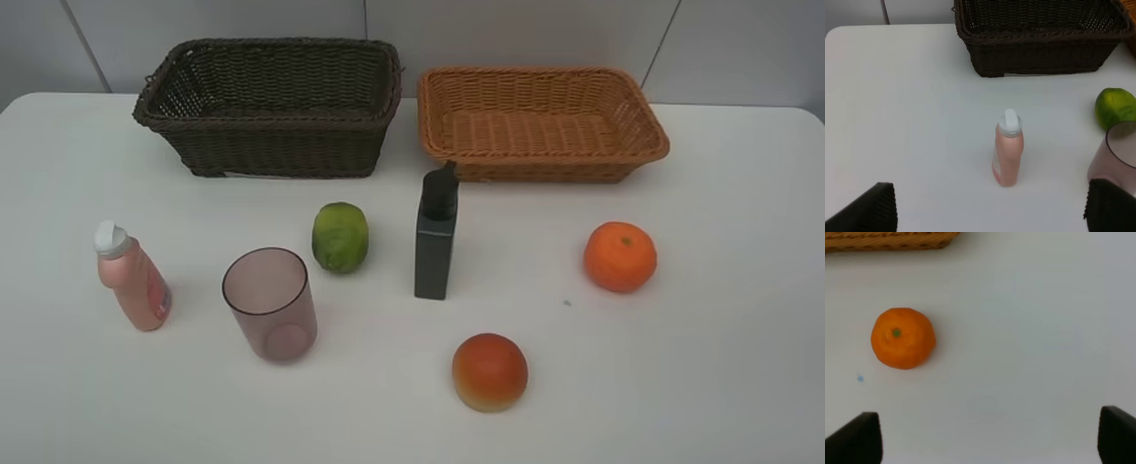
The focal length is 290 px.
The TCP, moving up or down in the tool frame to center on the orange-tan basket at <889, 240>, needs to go 2.4 inches up.
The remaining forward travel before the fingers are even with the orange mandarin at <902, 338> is 8.5 inches.
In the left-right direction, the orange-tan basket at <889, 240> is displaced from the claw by 4.4 inches to the left.
